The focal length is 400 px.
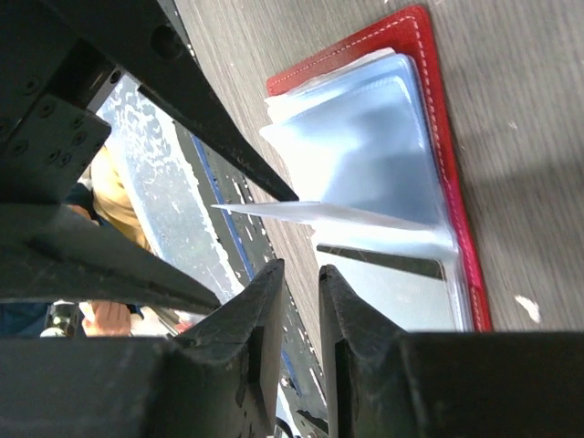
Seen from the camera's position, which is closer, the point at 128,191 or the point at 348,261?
the point at 348,261

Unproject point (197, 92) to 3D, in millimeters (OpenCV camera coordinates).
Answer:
(-28, -38, 120)

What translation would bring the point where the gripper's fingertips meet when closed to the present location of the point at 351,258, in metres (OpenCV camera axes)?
(0.027, 0.000, 0.046)

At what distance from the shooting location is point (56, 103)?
0.125 metres

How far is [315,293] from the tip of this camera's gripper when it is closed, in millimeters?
123

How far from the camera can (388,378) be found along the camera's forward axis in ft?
0.138

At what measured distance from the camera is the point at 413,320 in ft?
0.564

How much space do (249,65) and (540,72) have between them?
160 millimetres

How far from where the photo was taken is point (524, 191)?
11.8cm

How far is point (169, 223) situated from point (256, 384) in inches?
19.88

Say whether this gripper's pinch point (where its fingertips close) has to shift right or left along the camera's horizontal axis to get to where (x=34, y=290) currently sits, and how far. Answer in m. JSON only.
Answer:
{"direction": "left", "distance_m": 0.077}

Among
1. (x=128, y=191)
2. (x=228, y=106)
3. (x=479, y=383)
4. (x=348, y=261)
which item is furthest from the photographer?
(x=128, y=191)

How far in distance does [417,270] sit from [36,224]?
0.136 m

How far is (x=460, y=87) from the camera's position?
12.2cm

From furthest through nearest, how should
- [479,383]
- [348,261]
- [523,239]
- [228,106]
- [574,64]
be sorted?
[228,106]
[348,261]
[523,239]
[574,64]
[479,383]

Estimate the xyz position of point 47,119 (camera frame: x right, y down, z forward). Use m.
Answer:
(-0.076, -0.031, 0.126)

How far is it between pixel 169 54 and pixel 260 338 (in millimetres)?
81

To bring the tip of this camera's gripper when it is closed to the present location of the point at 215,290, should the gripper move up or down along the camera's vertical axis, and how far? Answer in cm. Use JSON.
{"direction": "down", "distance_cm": 6.6}

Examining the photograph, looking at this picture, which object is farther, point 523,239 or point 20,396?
point 523,239

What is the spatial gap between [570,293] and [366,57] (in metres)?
0.103

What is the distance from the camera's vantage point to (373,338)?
3.06 inches

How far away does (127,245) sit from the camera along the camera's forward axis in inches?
6.09

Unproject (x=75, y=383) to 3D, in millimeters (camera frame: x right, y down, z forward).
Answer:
(-17, 13, 32)

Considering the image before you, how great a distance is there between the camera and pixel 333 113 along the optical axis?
16.5 cm

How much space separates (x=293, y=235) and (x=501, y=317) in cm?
14.3

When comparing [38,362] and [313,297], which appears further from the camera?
[313,297]

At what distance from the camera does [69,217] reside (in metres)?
0.147
